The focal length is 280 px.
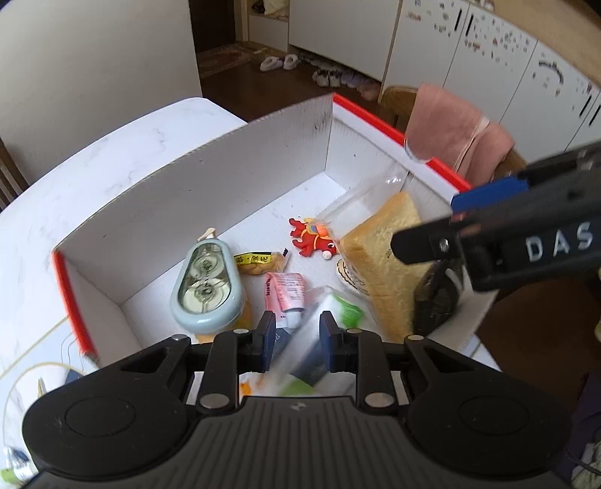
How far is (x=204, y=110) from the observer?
397mm

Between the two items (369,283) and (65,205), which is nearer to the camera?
(369,283)

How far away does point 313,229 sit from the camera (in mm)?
266

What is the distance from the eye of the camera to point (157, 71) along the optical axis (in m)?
0.865

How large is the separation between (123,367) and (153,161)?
339mm

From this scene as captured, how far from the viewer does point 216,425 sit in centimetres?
5.0

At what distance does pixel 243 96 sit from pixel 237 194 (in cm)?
184.9

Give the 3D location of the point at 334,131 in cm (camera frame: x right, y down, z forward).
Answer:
(3.7, -12.3, 26.9)

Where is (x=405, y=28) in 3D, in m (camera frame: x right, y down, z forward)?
(0.645, -1.330, 1.202)

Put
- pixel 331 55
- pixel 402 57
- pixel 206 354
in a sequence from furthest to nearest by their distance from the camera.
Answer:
pixel 331 55 → pixel 402 57 → pixel 206 354

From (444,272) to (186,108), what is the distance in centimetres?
44.4

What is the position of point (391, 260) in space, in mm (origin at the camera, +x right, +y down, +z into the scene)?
(66, 7, 193)

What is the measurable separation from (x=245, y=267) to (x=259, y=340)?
14.0 centimetres

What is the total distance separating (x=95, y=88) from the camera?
0.716m

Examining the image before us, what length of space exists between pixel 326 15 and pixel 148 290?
217.6 cm

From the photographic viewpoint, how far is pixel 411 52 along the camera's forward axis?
4.251ft

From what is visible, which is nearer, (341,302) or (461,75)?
(341,302)

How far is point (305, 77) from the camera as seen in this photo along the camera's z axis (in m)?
1.940

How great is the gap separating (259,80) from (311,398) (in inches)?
90.75

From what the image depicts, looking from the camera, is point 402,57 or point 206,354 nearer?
point 206,354

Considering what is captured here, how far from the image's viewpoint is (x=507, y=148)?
0.347 m

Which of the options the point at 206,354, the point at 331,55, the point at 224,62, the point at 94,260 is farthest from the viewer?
the point at 224,62

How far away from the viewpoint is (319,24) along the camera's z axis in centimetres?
160.5
